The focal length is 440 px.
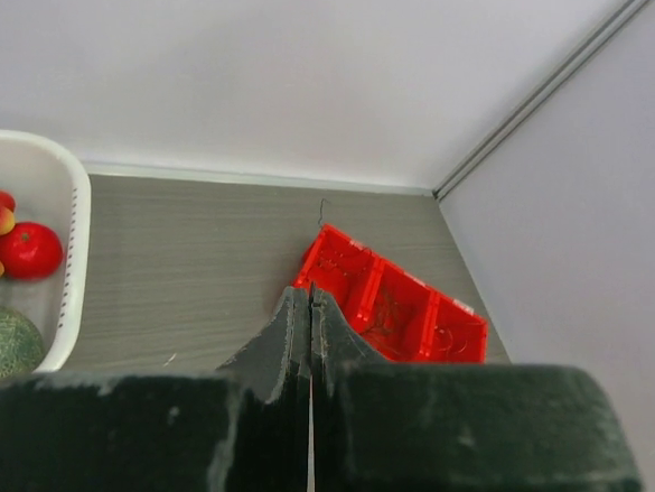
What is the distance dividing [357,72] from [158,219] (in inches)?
16.34

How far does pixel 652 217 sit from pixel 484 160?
374 mm

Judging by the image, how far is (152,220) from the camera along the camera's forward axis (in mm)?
721

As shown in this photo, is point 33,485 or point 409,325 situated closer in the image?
point 33,485

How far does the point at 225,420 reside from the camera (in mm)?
32

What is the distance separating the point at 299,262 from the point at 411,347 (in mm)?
248

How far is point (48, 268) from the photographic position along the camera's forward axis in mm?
560

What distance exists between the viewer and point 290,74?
27.61 inches

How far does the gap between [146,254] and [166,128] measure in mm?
214

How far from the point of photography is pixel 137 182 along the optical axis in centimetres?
74.6

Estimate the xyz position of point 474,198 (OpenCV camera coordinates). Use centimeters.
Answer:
(35.2, -11.3, 106.0)

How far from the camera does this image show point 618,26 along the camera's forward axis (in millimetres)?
773

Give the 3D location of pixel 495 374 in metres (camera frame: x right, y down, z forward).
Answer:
(0.013, 0.010, 0.035)

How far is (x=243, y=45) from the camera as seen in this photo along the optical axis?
63.5cm

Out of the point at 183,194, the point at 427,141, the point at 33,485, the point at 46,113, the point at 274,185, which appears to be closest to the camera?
the point at 33,485

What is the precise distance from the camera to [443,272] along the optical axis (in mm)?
971

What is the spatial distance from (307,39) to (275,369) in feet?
2.18

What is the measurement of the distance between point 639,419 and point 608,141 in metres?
0.49

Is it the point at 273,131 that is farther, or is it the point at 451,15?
the point at 273,131

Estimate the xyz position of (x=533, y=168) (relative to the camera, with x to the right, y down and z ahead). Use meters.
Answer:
(0.432, -0.162, 0.925)

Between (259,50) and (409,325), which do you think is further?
(409,325)

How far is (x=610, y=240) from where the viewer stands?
2.612 feet

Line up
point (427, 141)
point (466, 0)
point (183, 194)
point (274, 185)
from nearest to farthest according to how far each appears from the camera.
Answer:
1. point (466, 0)
2. point (183, 194)
3. point (274, 185)
4. point (427, 141)
